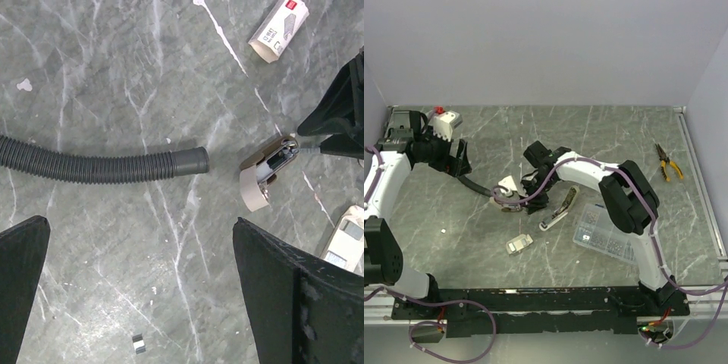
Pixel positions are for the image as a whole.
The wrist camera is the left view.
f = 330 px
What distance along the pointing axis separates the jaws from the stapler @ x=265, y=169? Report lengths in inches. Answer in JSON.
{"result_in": 5.0}
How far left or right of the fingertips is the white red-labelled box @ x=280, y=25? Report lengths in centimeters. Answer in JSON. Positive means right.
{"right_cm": 12.2}
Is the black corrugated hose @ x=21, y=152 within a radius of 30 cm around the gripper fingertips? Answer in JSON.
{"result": true}
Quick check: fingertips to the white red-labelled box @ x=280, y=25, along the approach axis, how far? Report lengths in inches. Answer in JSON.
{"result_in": 8.8}
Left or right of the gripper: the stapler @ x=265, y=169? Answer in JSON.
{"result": "right"}
